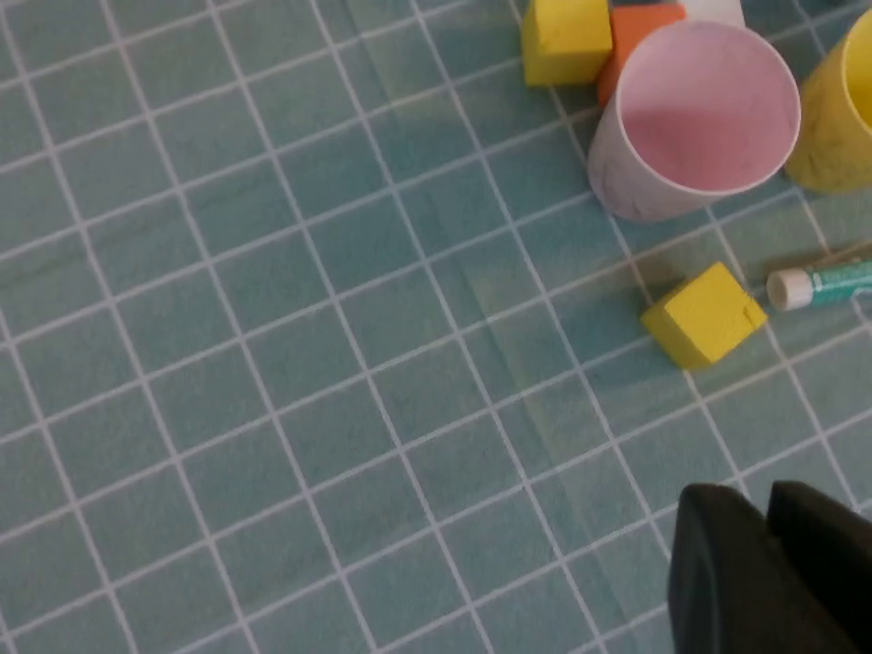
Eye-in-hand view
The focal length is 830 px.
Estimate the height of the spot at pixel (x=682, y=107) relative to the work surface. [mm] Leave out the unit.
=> 28
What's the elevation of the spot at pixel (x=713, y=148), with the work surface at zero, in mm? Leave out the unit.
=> 27
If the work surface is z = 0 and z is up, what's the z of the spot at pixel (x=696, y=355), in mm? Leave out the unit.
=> 28
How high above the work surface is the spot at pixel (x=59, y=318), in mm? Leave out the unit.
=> 0
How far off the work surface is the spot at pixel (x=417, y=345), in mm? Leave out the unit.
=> 0
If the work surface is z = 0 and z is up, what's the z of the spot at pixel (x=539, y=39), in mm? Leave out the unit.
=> 36
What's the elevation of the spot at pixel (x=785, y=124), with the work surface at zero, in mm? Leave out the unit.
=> 78
